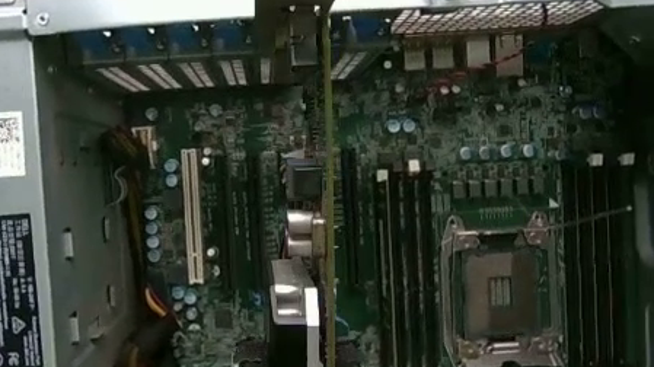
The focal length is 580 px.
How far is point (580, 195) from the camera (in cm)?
37.3
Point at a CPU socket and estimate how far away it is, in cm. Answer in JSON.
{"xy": [501, 302], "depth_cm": 37.5}
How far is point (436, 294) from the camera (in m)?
0.375
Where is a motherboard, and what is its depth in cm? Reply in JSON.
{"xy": [485, 267], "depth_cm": 37.4}
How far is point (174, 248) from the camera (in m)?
0.373
